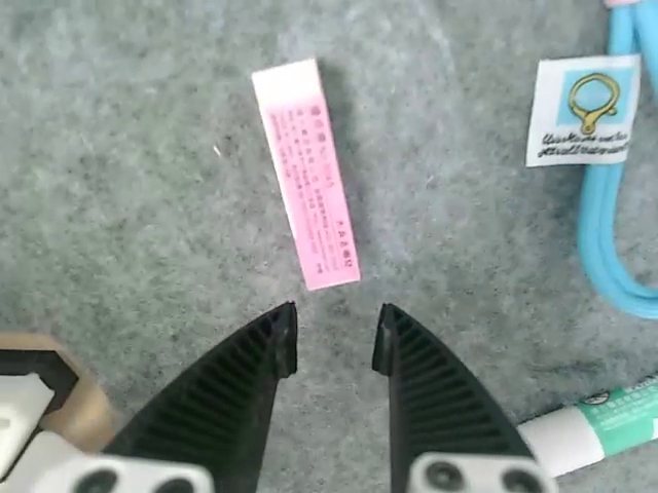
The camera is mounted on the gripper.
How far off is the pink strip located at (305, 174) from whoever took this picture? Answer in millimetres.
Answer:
127
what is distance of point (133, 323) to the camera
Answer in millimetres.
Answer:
148
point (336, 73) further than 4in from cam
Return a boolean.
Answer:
True
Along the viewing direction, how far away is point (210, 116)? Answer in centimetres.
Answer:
12.7
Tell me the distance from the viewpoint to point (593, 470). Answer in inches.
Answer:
7.5
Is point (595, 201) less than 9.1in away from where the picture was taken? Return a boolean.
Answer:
True
